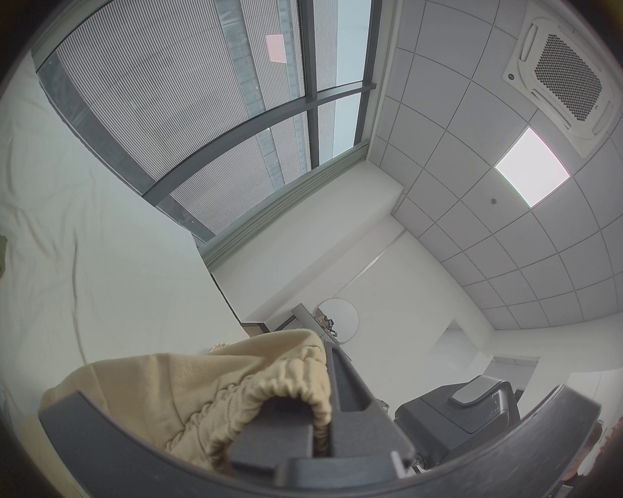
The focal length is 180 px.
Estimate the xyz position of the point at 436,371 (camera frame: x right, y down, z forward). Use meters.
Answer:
(2.111, 2.082, 2.171)

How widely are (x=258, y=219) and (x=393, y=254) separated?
88.19 inches

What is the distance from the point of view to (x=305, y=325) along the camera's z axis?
208.5 cm

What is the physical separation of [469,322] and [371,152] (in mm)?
3497

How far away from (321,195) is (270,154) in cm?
93.0

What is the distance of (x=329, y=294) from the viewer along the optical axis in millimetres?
2640

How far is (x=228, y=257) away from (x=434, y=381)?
12.448ft

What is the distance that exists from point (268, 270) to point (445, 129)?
252.7cm

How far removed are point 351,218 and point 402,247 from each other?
4.280 ft

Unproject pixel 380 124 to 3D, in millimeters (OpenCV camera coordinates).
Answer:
(906, -1666, 1944)

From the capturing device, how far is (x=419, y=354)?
90.09 inches

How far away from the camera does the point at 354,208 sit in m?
2.299

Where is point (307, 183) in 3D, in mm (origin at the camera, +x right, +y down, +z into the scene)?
(-52, -815, 2118)

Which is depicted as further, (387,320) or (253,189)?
(387,320)

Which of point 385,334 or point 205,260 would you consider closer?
point 205,260

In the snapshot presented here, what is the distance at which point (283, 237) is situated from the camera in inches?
84.94

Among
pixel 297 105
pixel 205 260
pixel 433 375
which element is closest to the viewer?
pixel 297 105

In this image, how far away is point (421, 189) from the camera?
2157mm

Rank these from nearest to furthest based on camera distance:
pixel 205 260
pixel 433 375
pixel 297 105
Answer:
pixel 297 105 → pixel 205 260 → pixel 433 375

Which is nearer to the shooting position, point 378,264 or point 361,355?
point 361,355

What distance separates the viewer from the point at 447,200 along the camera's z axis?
1905 millimetres

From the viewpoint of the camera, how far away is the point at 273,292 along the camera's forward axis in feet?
6.404

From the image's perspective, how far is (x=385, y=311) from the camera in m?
2.538
